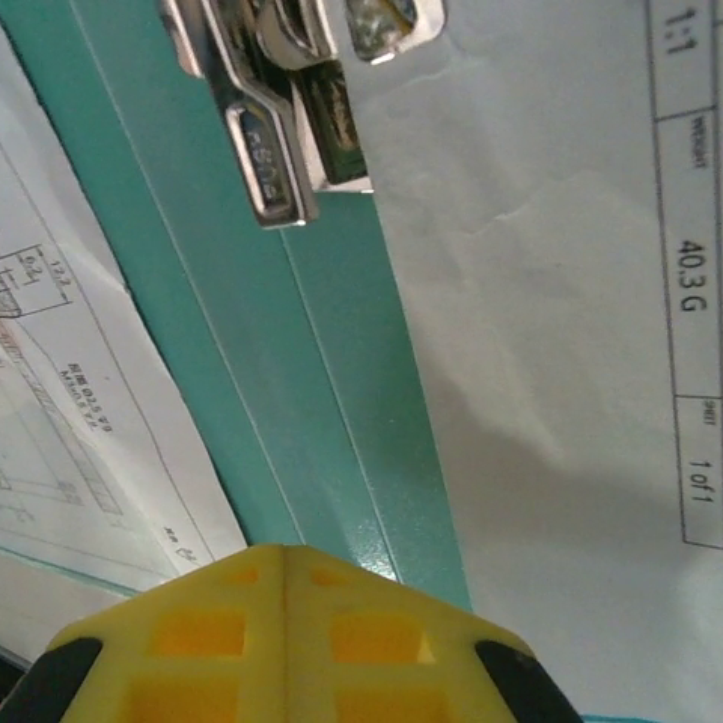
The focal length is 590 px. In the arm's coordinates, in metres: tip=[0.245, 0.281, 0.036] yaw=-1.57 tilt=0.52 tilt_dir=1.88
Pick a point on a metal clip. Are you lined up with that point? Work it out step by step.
Metal clip: at (268, 91)
Going straight down, the gripper lands at: (344, 483)
Gap right in the image: about -0.010 m
Gap up in the image: about 0.068 m
Image right, in the arm's axes = (cos(yaw), sin(yaw)) = (cos(-1.57), sin(-1.57)) = (0.001, -1.000)
Image up, in the arm's axes = (-sin(yaw), cos(yaw)) = (1.000, 0.001)
Move = gap right * image right + gap up * image up = -0.010 * (0.001, -1.000) + 0.068 * (1.000, 0.001) = (0.068, 0.010) m
Target = tip + move = (0.245, 0.281) + (0.068, 0.010) = (0.313, 0.291) m
Distance to move = sqrt(0.068^2 + 0.010^2) = 0.069 m
Lined up (within 0.02 m)? 0.069 >= 0.02, so no
